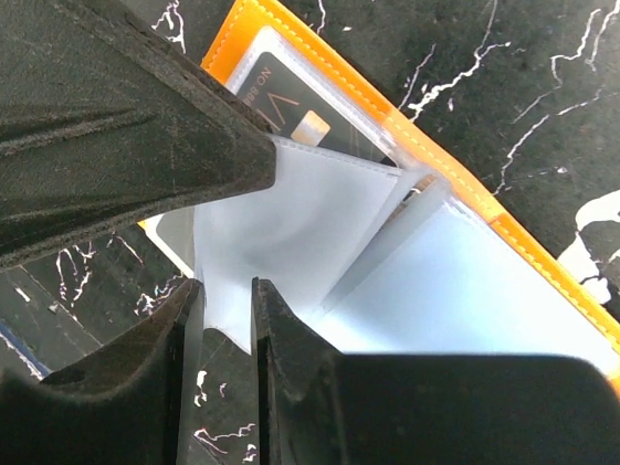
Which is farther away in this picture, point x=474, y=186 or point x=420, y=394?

When point x=474, y=186 and point x=420, y=394 are compared by camera distance, the farther is point x=474, y=186.

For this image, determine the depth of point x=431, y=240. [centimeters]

The depth of point x=431, y=240 is 14.2 centimeters.

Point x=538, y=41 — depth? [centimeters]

In camera coordinates, point x=538, y=41 has a depth of 12.5 centimeters.

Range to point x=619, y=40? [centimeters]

The photo places point x=619, y=40 at a depth of 11.9 centimeters.

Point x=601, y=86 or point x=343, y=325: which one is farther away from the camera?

From the camera's viewpoint, the farther of point x=601, y=86 and point x=343, y=325 is point x=343, y=325.

